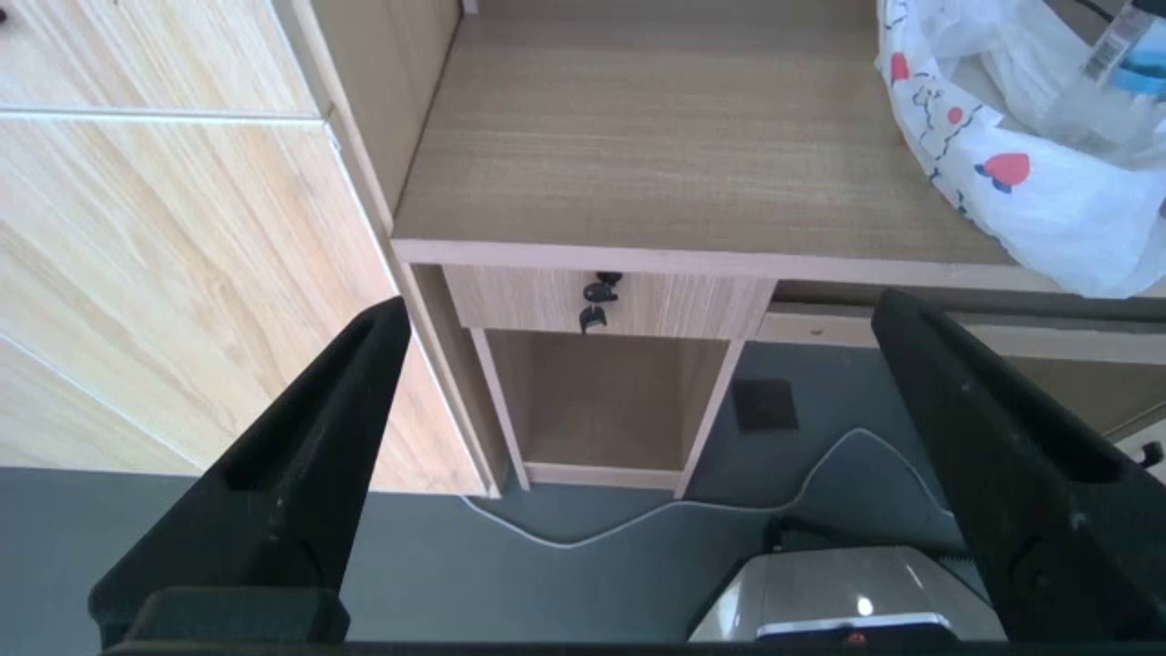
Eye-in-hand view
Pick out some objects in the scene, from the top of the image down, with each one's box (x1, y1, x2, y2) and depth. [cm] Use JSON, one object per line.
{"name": "white plastic bag", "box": [876, 0, 1166, 297], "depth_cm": 57.3}
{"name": "wooden drawer unit", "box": [0, 0, 319, 117], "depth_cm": 34.5}
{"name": "wooden cabinet", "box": [0, 0, 497, 494], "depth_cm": 46.9}
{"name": "wooden cabinet", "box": [392, 0, 1166, 494], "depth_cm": 48.5}
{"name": "wooden drawer unit", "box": [445, 266, 774, 339], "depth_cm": 53.9}

